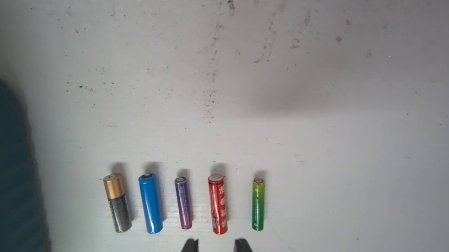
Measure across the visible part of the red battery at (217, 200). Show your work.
True size ≈ 4.9 cm
Endpoints: (216, 174), (220, 234)
Apparent size = √((220 - 216)² + (234 - 174)²) = 60 px
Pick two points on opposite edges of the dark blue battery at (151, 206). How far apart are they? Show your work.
True size ≈ 5.1 cm
Endpoints: (146, 173), (156, 232)
Apparent size = √((156 - 146)² + (232 - 173)²) = 60 px
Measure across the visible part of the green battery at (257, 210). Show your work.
True size ≈ 4.5 cm
Endpoints: (257, 230), (259, 178)
Apparent size = √((259 - 257)² + (230 - 178)²) = 52 px
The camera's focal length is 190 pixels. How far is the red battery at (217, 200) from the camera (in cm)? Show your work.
Distance from the camera = focal length · true size / apparent size = 190 · 4.9 / 60 = 15.5 cm
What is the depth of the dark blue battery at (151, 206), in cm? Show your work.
Distance from the camera = focal length · true size / apparent size = 190 · 5.1 / 60 = 16.1 cm
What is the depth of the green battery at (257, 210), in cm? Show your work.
Distance from the camera = focal length · true size / apparent size = 190 · 4.5 / 52 = 16.4 cm
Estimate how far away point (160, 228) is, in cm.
16.7
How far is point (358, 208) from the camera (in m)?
0.167
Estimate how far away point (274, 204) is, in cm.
16.9
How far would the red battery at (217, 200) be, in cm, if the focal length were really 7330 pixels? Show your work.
Distance from the camera = focal length · true size / apparent size = 7330 · 4.9 / 60 = 598.6 cm
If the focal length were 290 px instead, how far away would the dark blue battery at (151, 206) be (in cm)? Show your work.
Distance from the camera = focal length · true size / apparent size = 290 · 5.1 / 60 = 24.6 cm
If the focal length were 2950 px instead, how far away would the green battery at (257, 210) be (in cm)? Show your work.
Distance from the camera = focal length · true size / apparent size = 2950 · 4.5 / 52 = 255.3 cm
